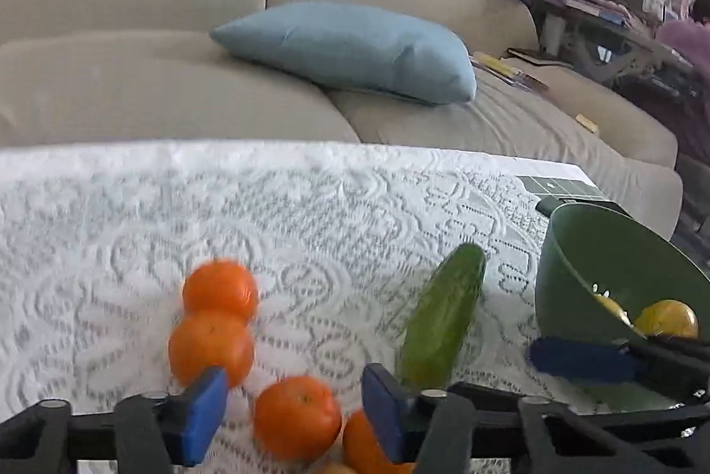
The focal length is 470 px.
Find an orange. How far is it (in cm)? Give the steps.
Position in the image: (296, 414)
Opposite edges: (253, 418), (341, 418)
Size in pixels = 341 − 253 = 88 px
True size ≈ 4.3 cm
Distance from the camera = focal length × true size / size in pixels = 470 × 4.3 / 88 = 23.0 cm
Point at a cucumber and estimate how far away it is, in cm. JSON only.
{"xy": [439, 324], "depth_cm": 27.5}
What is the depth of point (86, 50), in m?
0.722
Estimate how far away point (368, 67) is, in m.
0.700
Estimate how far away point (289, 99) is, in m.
0.670
